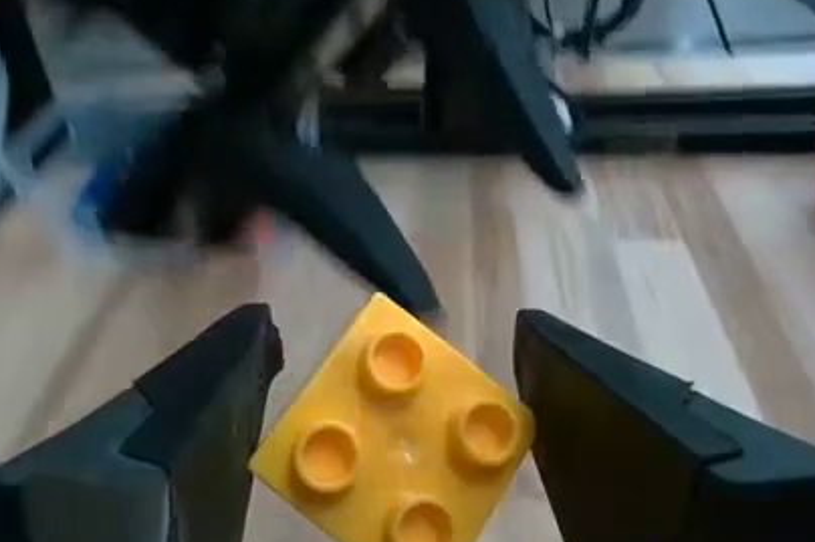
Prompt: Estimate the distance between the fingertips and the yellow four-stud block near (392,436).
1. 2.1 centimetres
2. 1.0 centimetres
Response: 1.

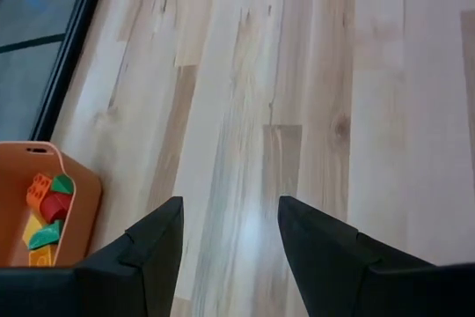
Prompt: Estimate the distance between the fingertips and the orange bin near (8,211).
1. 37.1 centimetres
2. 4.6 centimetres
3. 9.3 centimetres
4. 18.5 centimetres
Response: 1.

